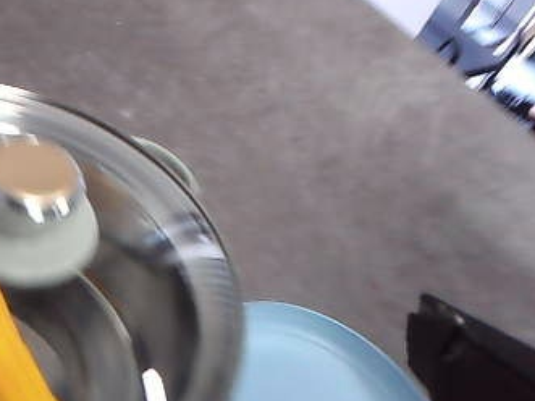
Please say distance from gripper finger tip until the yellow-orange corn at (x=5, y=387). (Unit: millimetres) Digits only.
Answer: 211
